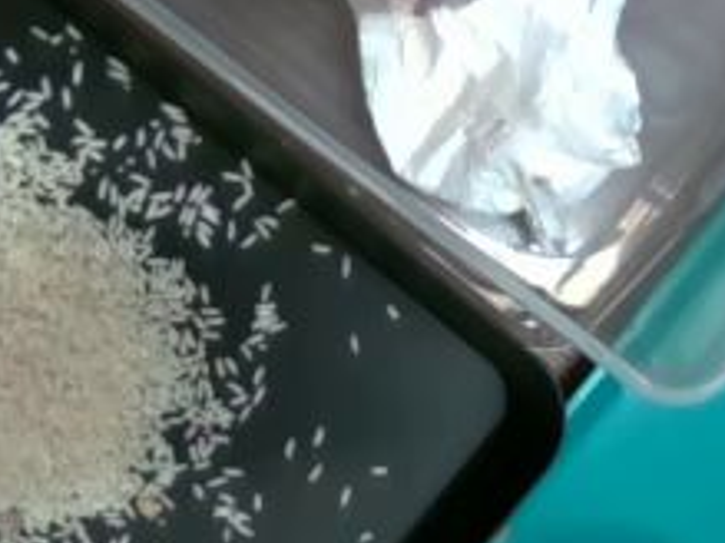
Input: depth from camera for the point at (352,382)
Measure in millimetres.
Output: Approximately 360mm
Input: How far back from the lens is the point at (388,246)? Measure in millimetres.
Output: Approximately 356mm
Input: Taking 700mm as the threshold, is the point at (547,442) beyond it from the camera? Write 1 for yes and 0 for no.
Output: 0
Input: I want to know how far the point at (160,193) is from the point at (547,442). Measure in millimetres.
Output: Approximately 150mm
